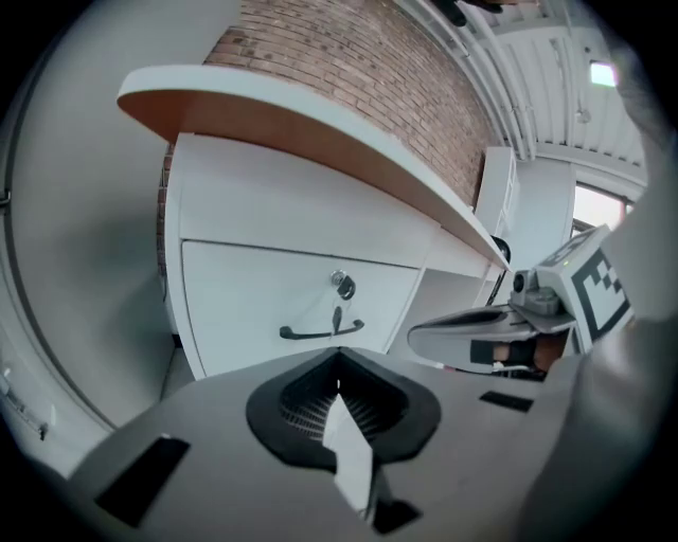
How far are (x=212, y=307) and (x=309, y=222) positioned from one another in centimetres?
12.1

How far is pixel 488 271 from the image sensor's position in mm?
496

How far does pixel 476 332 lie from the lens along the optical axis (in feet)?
0.285

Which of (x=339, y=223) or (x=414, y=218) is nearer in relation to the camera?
(x=339, y=223)

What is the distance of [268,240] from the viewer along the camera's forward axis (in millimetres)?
127

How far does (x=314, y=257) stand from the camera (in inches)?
6.07

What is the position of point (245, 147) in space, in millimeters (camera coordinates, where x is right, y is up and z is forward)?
(-68, 90, 91)

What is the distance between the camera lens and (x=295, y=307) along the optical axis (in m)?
0.166

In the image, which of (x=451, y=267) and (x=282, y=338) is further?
(x=451, y=267)

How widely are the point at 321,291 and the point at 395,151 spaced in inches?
5.62

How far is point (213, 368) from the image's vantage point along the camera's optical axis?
147 mm

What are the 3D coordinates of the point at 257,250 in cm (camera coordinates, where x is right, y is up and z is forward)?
(-6.9, 1.7, 12.8)

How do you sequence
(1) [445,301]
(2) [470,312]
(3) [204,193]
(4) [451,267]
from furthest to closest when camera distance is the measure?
(1) [445,301], (4) [451,267], (2) [470,312], (3) [204,193]

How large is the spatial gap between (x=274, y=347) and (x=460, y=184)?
64.68 inches

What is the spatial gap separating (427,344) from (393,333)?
0.177 metres

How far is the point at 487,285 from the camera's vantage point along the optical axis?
676 mm

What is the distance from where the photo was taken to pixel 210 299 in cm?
12.2

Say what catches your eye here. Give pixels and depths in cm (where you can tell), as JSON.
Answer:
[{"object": "lock", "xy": [342, 285]}, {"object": "brick wall", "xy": [351, 75]}, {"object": "black bar handle", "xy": [287, 332], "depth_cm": 16.2}]
